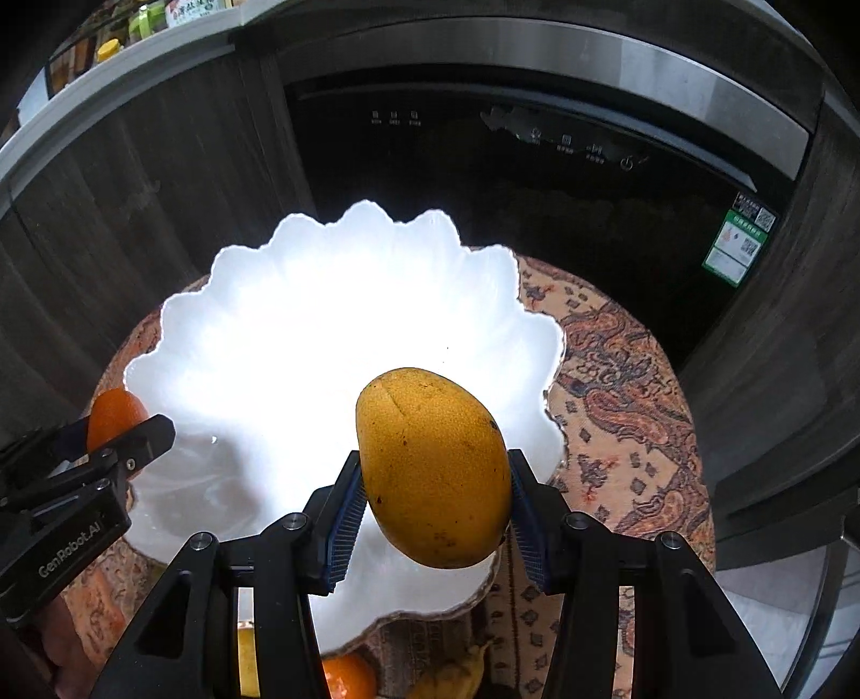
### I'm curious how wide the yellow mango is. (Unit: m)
0.046

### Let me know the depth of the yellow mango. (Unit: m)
0.091

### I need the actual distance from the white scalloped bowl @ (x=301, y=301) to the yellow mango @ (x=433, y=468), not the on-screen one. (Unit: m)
0.202

